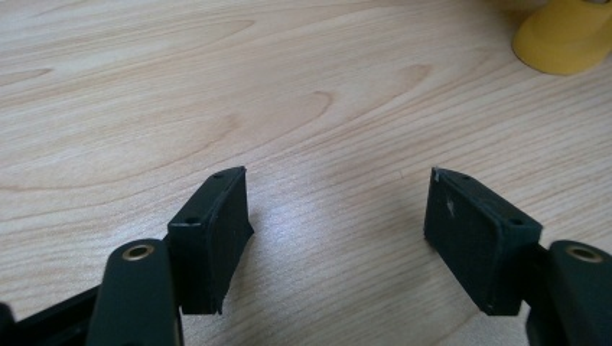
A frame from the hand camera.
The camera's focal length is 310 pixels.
- the point at 223,156 camera distance: 12.1 centimeters.
- the point at 240,56 depth from viewpoint: 15.0 centimeters.
- the point at 309,38 ↔ the point at 488,175 distance: 10.4 centimeters.
